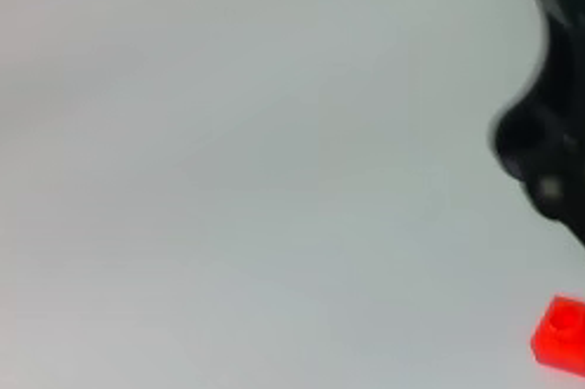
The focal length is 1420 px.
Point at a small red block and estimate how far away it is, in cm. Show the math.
Pixel: (572, 338)
Opposite edges: (562, 368), (583, 305)
Size in the image = √((583 - 562)² + (368 - 305)²) = 66 px
Real size ≈ 1.6 cm
Distance from the camera = focal length × real size / size in the image = 1420 × 1.6 / 66 = 34.4 cm
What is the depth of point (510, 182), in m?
0.407
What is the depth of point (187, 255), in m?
0.425
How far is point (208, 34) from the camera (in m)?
0.489
